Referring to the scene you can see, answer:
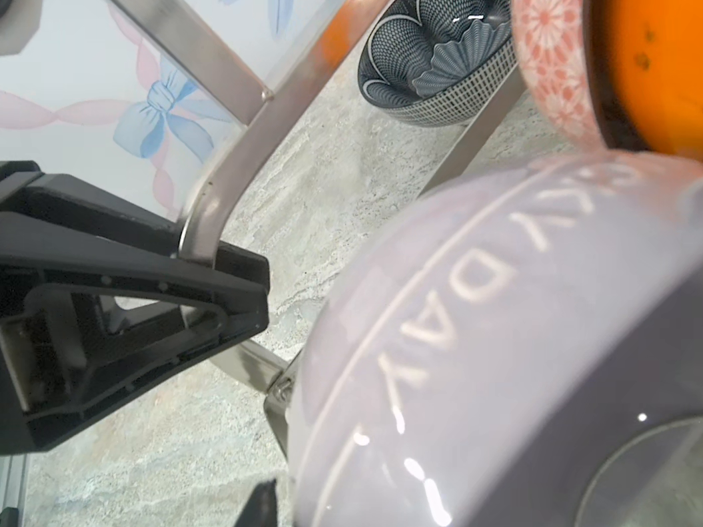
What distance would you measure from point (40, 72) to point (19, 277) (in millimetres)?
424

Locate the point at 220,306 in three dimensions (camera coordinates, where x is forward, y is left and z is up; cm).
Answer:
(14.1, 4.2, -1.2)

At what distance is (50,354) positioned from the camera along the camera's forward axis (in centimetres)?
13.0

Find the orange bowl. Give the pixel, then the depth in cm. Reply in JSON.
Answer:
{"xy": [676, 22], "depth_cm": 9.1}

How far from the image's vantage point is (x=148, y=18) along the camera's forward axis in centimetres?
10.7

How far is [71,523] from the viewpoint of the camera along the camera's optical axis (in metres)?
0.361

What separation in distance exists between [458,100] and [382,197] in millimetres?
92

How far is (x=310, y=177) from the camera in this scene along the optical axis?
1.226 feet

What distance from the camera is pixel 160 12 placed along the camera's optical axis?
0.355 feet

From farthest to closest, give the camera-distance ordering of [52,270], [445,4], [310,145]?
[310,145] → [445,4] → [52,270]

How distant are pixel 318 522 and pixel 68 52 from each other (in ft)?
1.687

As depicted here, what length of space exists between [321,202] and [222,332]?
8.41 inches

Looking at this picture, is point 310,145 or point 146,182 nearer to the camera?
point 310,145

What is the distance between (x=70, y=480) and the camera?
0.391 meters

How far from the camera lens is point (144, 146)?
0.509 meters

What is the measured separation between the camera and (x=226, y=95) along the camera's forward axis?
0.125 meters

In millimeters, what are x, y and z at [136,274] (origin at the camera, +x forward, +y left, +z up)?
(124, 62, -3)

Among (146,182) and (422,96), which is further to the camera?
(146,182)
